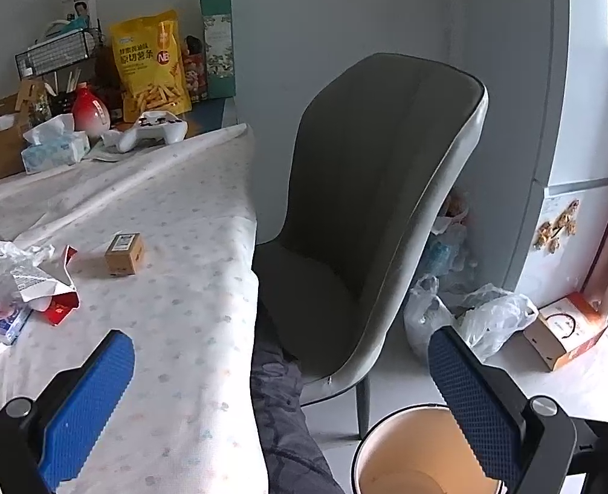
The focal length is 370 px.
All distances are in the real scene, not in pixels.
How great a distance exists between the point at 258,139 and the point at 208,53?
1.084 feet

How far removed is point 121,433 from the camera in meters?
0.217

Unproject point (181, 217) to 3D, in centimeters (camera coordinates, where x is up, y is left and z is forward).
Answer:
(3.7, 15.6, 45.5)

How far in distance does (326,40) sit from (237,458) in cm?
111.2

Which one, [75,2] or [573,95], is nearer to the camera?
[573,95]

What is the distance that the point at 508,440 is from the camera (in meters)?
0.064

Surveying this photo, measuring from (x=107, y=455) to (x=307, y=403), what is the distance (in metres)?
0.441

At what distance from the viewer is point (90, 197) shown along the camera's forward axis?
492 millimetres

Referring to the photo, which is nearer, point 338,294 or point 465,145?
point 465,145

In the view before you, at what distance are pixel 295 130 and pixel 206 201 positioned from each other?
2.467 feet

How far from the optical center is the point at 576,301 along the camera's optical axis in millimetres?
1074

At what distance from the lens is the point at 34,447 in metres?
0.055

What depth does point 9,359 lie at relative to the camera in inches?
10.11

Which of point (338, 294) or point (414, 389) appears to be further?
point (414, 389)

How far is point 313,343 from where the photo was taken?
63.2 cm

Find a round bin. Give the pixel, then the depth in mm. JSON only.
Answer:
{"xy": [376, 451], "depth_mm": 573}

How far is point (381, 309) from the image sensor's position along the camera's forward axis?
1.645ft

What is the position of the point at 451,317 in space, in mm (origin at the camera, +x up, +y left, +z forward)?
(-206, -430, 1010)
